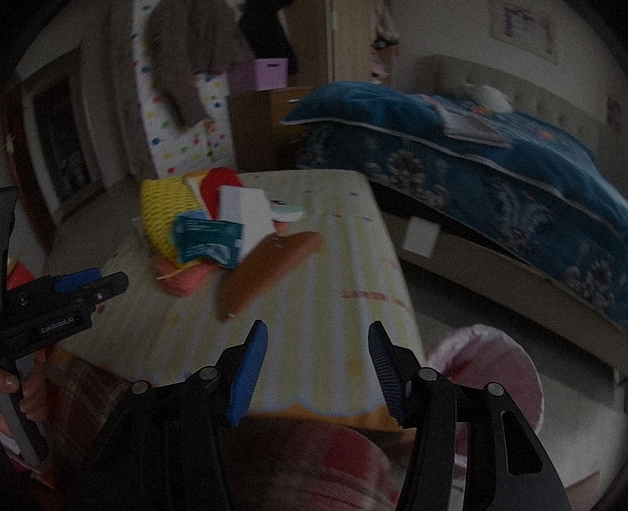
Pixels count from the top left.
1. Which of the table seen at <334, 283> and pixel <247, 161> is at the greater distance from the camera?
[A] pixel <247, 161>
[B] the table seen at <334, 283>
A
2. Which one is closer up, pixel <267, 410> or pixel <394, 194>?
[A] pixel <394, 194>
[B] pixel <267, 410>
B
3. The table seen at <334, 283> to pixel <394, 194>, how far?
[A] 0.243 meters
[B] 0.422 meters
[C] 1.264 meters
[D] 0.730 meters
B
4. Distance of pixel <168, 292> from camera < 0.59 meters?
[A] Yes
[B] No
A
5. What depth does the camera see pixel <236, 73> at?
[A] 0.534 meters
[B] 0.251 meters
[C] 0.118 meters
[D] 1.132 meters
D
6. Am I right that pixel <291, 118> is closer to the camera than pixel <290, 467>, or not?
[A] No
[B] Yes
A
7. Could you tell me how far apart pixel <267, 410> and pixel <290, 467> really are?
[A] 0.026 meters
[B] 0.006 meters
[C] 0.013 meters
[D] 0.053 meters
D
